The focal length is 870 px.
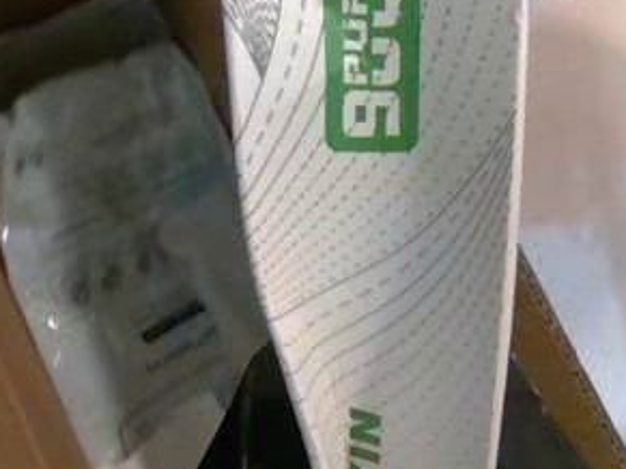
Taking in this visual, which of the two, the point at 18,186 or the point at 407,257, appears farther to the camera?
the point at 18,186

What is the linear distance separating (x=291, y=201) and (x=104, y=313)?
388 mm

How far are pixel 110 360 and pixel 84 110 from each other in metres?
0.13

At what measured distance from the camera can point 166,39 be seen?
0.50m

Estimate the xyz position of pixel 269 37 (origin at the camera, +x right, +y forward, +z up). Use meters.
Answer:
(-0.003, 0.067, 0.015)

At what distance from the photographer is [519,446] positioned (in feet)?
0.24

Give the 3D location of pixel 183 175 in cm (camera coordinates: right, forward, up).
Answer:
(-6.8, 45.8, 3.1)

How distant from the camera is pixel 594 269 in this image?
0.78m

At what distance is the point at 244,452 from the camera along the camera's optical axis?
2.88 inches

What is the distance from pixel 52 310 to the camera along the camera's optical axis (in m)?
0.43

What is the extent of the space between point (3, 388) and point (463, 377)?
31.1 centimetres

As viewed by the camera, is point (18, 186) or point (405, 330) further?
point (18, 186)

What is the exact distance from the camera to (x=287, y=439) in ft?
0.24

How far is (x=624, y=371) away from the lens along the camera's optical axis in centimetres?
76.2

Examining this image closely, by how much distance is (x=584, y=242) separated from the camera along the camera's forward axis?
2.563 feet

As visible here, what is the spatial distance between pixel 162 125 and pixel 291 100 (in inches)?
15.76

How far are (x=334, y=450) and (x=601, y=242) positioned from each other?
76.0 centimetres

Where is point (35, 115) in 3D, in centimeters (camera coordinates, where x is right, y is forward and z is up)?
(-14.1, 43.6, 6.1)

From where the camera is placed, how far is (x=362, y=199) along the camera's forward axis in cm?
6.7

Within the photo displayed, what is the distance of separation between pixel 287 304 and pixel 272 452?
0.046 feet
